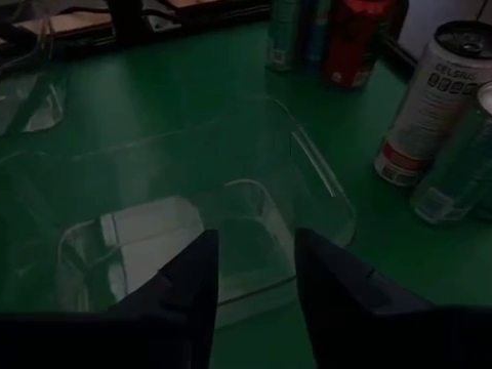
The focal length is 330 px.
Which of the binned can seen at (465, 57) or the red can seen at (361, 15) would a ball rolled straight from the camera at constant speed hit first, if aimed at each in turn? -> The binned can
Rotate this picture by 180°. Which side is the red can seen at (361, 15) on relative to the binned can seen at (465, 57), right or left? -> Right
Does dragging the binned can seen at (465, 57) rightward take it away from the middle of the image? -> Yes
If this scene were split into depth-ordered layers for compositing, would the layer for the binned can seen at (465, 57) sit below the layer for the red can seen at (361, 15)? -> No
